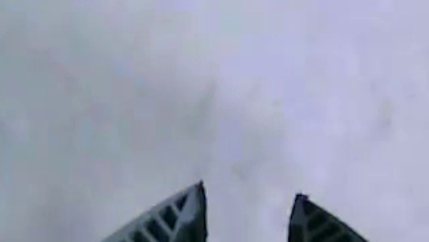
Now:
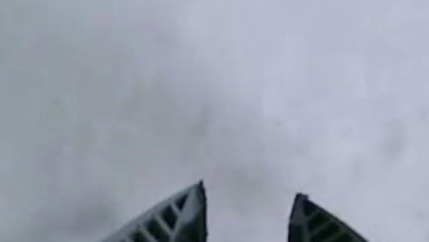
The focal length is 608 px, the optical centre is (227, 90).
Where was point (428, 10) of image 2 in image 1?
[410, 3]
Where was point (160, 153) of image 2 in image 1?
[167, 140]
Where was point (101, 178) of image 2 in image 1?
[113, 163]
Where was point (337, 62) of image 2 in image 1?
[328, 53]
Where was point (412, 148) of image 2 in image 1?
[400, 131]
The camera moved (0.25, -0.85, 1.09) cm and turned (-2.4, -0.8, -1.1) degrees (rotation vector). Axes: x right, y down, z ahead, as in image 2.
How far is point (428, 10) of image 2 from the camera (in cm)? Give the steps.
Same point in image 1: (410, 3)
Lens distortion: small
Without the rotation = (410, 3) rotated by (2.4, 0.8, 1.1) degrees = (422, -20)
Shift in y = -20 - 10 = -30 px
Pixels from centre = -20 - 90 = -110 px
Depth = (focal length * move down - pixels from centre * move ahead) / shift = (608 * (-0.85) - (-110) * 1.09) / (-30) = (-516.8 - (-119.9)) / (-30) = -396.9 / (-30) = 13.2 cm
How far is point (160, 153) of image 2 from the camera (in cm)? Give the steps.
Same point in image 1: (167, 140)
Lens distortion: small
Without the rotation = (167, 140) rotated by (2.4, 0.8, 1.1) degrees = (175, 113)
Shift in y = 113 - 153 = -40 px
Pixels from centre = 113 - 90 = 23 px
Depth = (focal length * move down - pixels from centre * move ahead) / shift = (608 * (-0.85) - 23 * 1.09) / (-40) = (-516.8 - 25.07) / (-40) = -541.87 / (-40) = 13.5 cm
